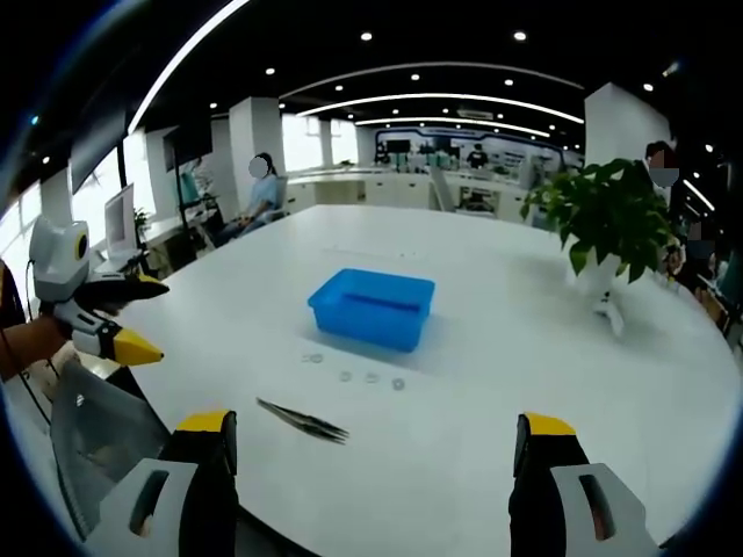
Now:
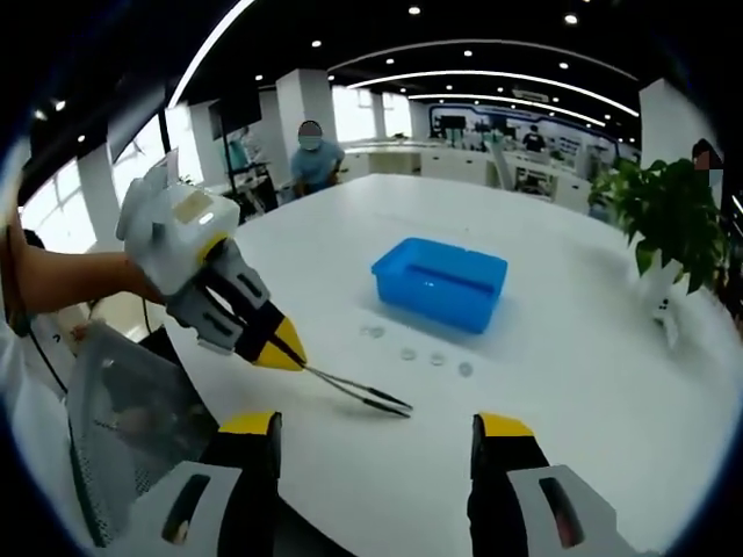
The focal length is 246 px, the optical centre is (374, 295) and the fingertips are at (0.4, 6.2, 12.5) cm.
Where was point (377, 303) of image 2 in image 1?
[316, 332]
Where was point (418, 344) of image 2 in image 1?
[354, 365]
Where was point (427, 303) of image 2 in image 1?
[361, 328]
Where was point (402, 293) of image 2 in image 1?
[337, 321]
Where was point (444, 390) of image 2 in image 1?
[378, 406]
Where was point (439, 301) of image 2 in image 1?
[372, 325]
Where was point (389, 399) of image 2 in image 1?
[327, 426]
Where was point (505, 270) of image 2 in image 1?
[433, 291]
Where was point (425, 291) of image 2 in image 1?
[359, 317]
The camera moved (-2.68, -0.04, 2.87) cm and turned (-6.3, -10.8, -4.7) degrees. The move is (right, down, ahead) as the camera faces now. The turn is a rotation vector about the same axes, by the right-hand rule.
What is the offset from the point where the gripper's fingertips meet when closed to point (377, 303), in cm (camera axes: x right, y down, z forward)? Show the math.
Match in image 1: (316, 332)
Lens distortion: too large to triangulate
Depth by eye ~ 35.4 cm
Right of the camera = (x - centre x) * depth / focal length = (377 - 374) * 35.4 / 246 = 0.4 cm
Down from the camera = (y - centre y) * depth / focal length = (303 - 295) * 35.4 / 246 = 1.2 cm
From the fingertips = (right, down, depth) - fingertips = (0.4, 1.2, 35.4) - (0.4, 6.2, 12.5) = (0.0, -5.0, 22.9) cm
If I closed now, would that point be between the fingertips? no
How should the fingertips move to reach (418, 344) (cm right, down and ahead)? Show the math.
Match in image 1: (354, 365)
Lens distortion: too large to triangulate
Depth by eye ~ 28.8 cm
Right of the camera = (x - centre x) * depth / focal length = (418 - 374) * 28.8 / 246 = 5.2 cm
Down from the camera = (y - centre y) * depth / focal length = (344 - 295) * 28.8 / 246 = 5.7 cm
From the fingertips = (right, down, depth) - fingertips = (5.2, 5.7, 28.8) - (0.4, 6.2, 12.5) = (4.8, -0.5, 16.3) cm
If I closed now, would that point be between the fingertips? no
